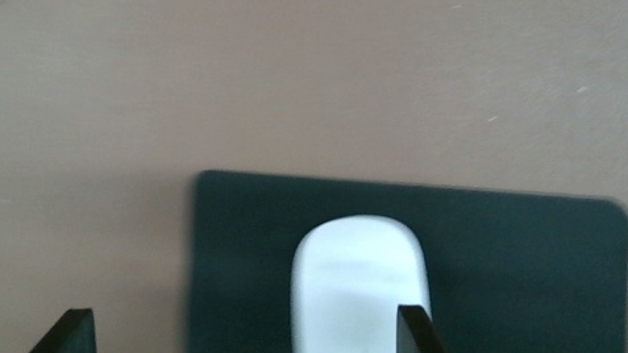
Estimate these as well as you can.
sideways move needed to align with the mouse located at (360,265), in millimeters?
47 millimeters right

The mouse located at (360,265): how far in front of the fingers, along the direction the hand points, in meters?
0.072 meters

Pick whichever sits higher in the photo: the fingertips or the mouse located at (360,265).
the mouse located at (360,265)

